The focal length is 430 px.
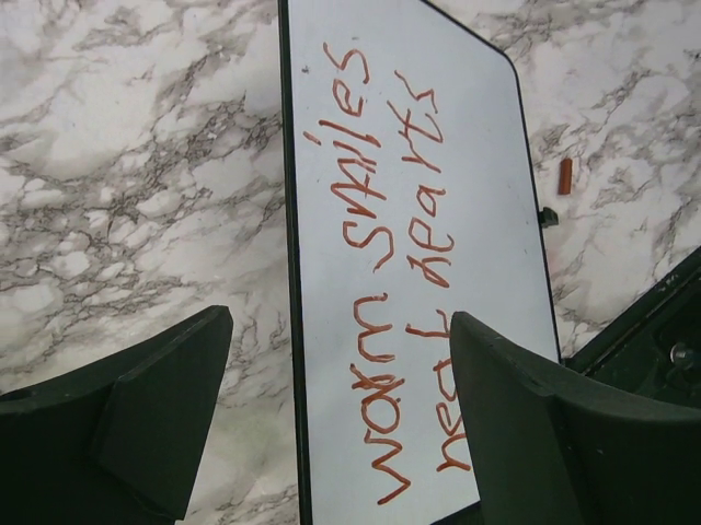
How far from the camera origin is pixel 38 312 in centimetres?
37.5

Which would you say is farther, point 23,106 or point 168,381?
point 23,106

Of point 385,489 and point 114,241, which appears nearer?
point 385,489

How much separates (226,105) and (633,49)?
0.494m

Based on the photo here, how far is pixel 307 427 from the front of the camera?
0.746 feet

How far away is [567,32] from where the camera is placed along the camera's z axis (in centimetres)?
50.9

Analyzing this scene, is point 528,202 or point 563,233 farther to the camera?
point 563,233

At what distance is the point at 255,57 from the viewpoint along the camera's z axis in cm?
43.8

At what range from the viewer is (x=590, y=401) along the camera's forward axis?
0.074 meters

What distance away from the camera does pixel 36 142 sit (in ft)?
1.287

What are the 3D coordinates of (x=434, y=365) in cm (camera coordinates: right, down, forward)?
(5.6, 6.9, 29.9)

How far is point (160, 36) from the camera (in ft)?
1.393

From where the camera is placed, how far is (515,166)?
1.405 ft

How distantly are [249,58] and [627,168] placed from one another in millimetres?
444

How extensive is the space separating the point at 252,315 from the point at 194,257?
0.254 ft

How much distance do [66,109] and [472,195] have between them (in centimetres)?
38.5

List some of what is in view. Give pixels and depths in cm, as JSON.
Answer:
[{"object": "writing", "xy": [377, 252], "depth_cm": 28.4}]

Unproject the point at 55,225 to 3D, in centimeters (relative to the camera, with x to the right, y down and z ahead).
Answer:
(-27.1, -3.8, 38.6)
